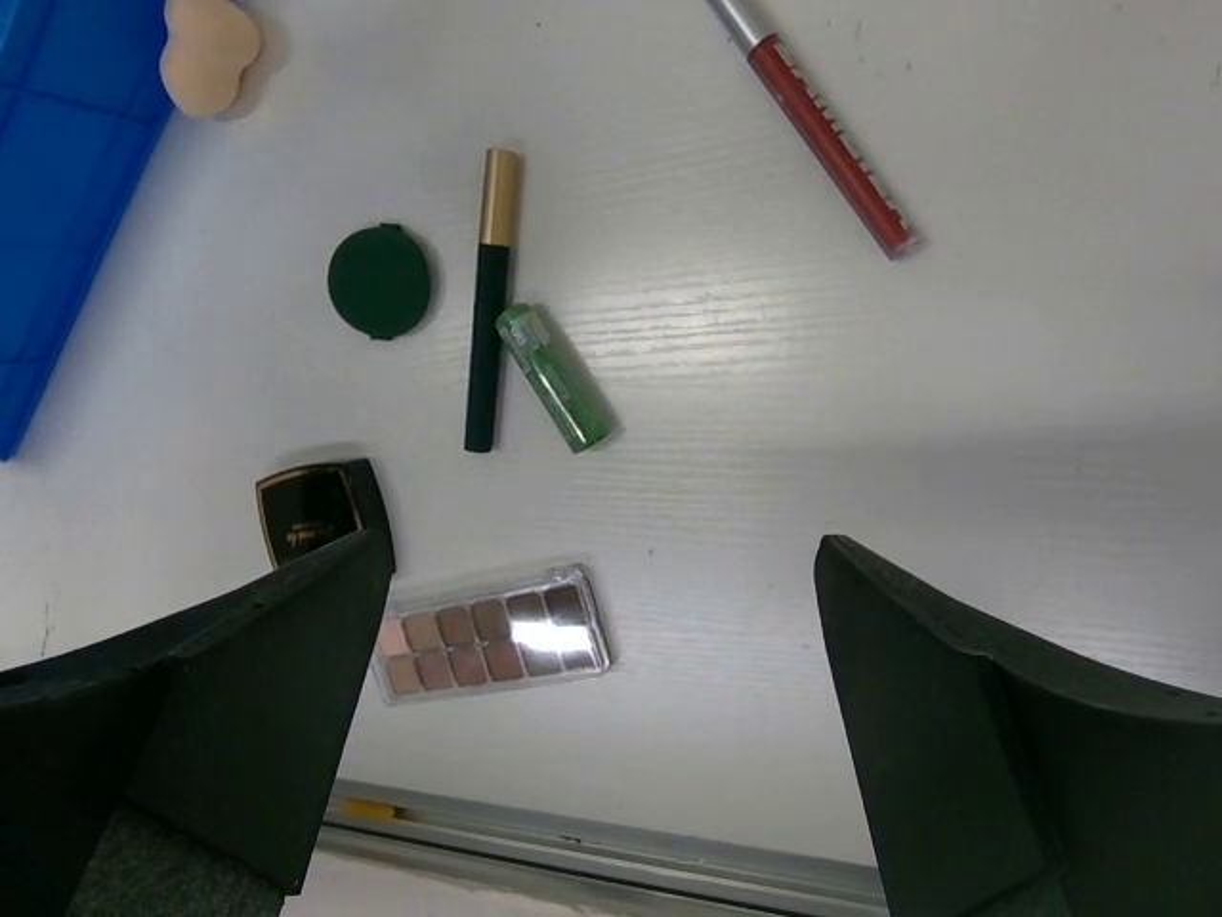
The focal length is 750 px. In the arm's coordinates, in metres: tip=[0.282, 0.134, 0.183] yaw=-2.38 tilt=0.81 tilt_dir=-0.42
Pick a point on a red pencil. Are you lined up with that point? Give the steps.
Red pencil: pixel (821, 134)
Going straight down, the gripper lands at: (772, 448)
Offset right in the picture ~ 0.018 m
Offset up in the picture ~ 0.116 m
Picture right, in the arm's axes = (cos(yaw), sin(yaw)) = (cos(-2.38), sin(-2.38)) = (-0.724, -0.690)
Picture up, in the arm's axes = (-sin(yaw), cos(yaw)) = (0.690, -0.724)
Move = offset right * picture right + offset up * picture up = 0.018 * (-0.724, -0.690) + 0.116 * (0.690, -0.724) = (0.067, -0.096) m
Target = tip + move = (0.282, 0.134) + (0.067, -0.096) = (0.349, 0.038) m
Length of the move = sqrt(0.067**2 + (-0.096)**2) = 0.117 m
Lined up (within 0.02 m)? 0.117 >= 0.02, so no
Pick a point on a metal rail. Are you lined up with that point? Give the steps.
Metal rail: pixel (611, 862)
Going straight down, the gripper lands at: (772, 448)
Offset right in the picture ~ -0.074 m
Offset up in the picture ~ -0.208 m
Picture right, in the arm's axes = (cos(yaw), sin(yaw)) = (cos(-2.38), sin(-2.38)) = (-0.724, -0.690)
Picture up, in the arm's axes = (-sin(yaw), cos(yaw)) = (0.690, -0.724)
Move = offset right * picture right + offset up * picture up = -0.074 * (-0.724, -0.690) + (-0.208) * (0.690, -0.724) = (-0.090, 0.202) m
Target = tip + move = (0.282, 0.134) + (-0.090, 0.202) = (0.192, 0.336) m
Length of the move = sqrt((-0.090)**2 + 0.202**2) = 0.221 m
Lined up (within 0.02 m)? 0.221 >= 0.02, so no
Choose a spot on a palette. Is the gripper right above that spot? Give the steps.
Palette: pixel (493, 637)
Going straight down, the gripper lands at: (772, 448)
Offset right in the picture ~ -0.129 m
Offset up in the picture ~ -0.096 m
Picture right, in the arm's axes = (cos(yaw), sin(yaw)) = (cos(-2.38), sin(-2.38)) = (-0.724, -0.690)
Picture up, in the arm's axes = (-sin(yaw), cos(yaw)) = (0.690, -0.724)
Move = offset right * picture right + offset up * picture up = -0.129 * (-0.724, -0.690) + (-0.096) * (0.690, -0.724) = (0.027, 0.159) m
Target = tip + move = (0.282, 0.134) + (0.027, 0.159) = (0.309, 0.293) m
Length of the move = sqrt(0.027**2 + 0.159**2) = 0.161 m
Lined up (within 0.02 m)? 0.161 >= 0.02, so no
